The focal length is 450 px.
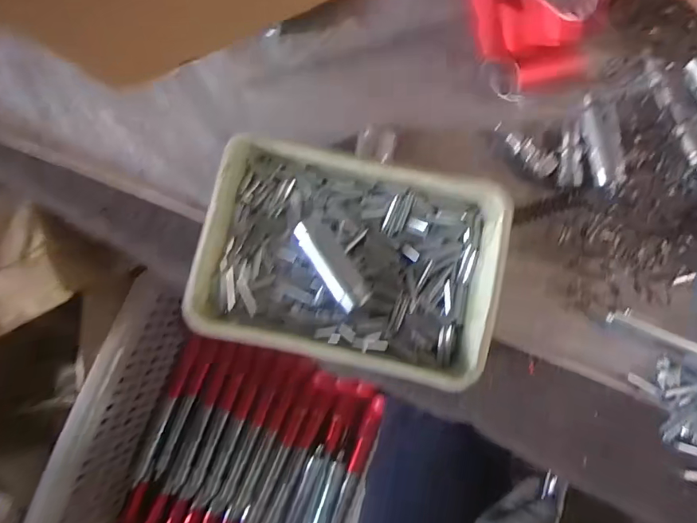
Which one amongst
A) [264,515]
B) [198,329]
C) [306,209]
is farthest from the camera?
[264,515]

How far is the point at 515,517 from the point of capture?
1.426 ft

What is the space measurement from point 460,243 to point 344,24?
7.89 inches

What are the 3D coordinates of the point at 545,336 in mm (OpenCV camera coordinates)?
(149, 57, 340)

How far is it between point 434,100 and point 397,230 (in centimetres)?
10.7

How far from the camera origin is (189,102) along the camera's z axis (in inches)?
13.83

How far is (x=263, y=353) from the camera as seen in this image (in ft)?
2.746

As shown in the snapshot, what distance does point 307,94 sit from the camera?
1.157ft

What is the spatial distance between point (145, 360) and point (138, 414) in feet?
0.433

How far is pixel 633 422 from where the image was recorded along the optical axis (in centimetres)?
32.4

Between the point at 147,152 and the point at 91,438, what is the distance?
49.0cm

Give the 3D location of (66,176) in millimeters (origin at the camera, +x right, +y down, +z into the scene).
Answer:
(-214, -64, 341)

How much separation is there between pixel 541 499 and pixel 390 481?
0.488 feet

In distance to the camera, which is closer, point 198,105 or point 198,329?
point 198,329

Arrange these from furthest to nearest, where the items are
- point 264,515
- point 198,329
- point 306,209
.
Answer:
point 264,515 > point 306,209 > point 198,329

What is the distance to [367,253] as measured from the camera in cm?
33.4

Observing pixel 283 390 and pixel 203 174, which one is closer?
pixel 203 174

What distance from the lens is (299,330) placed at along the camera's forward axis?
1.030 feet

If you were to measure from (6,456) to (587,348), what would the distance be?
762 mm

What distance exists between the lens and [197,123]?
35.3 centimetres

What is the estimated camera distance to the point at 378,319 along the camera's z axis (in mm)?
328

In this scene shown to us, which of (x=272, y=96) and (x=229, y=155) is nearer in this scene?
(x=229, y=155)

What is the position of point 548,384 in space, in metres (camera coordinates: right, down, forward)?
(0.147, 0.091, 0.330)
